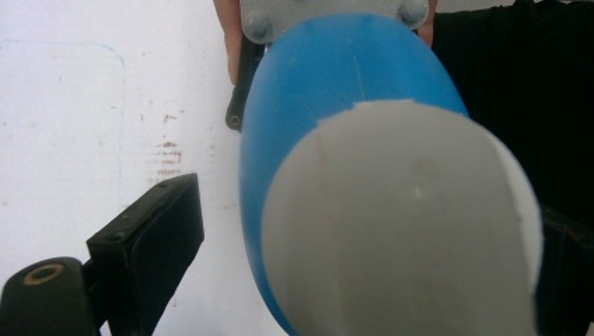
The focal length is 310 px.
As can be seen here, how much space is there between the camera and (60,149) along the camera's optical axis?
0.38m

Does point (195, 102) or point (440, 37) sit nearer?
point (195, 102)

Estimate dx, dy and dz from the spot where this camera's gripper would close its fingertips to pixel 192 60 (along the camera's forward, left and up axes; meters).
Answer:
(0.259, 0.138, 0.140)

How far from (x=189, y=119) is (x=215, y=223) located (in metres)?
0.13

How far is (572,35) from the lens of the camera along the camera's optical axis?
0.38 metres

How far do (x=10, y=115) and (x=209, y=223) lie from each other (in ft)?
0.94

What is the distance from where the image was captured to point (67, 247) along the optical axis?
0.39 meters

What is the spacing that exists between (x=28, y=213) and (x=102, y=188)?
0.10 m

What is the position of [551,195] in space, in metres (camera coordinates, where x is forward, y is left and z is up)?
(0.372, -0.313, -0.033)

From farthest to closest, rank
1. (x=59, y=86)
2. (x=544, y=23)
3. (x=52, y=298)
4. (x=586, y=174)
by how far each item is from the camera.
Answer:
(x=544, y=23), (x=59, y=86), (x=586, y=174), (x=52, y=298)

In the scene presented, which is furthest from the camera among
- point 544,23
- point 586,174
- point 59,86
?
point 544,23

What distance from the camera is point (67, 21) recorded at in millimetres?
374

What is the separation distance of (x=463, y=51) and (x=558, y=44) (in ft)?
0.35

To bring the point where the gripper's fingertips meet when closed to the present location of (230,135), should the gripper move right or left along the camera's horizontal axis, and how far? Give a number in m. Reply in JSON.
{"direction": "left", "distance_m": 0.092}

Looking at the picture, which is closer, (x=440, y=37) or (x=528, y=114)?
(x=528, y=114)

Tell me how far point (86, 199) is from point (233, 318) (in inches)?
9.46

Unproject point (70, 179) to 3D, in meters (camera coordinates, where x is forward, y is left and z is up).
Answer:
(0.383, 0.287, -0.015)

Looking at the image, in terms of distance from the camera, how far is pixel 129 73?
0.38 meters

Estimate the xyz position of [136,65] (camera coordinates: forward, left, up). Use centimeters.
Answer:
(37.5, 19.9, 12.8)

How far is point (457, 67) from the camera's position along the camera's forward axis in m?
0.44

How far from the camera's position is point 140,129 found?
37.8 centimetres

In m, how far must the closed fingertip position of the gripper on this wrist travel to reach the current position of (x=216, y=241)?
0.30

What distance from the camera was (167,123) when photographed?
1.235 ft

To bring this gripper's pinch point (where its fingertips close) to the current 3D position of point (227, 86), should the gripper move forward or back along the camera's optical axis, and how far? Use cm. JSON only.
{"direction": "forward", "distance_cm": 25.9}

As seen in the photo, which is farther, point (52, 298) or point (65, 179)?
point (65, 179)

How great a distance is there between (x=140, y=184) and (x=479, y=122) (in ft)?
1.51

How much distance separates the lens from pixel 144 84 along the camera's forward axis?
1.231 feet
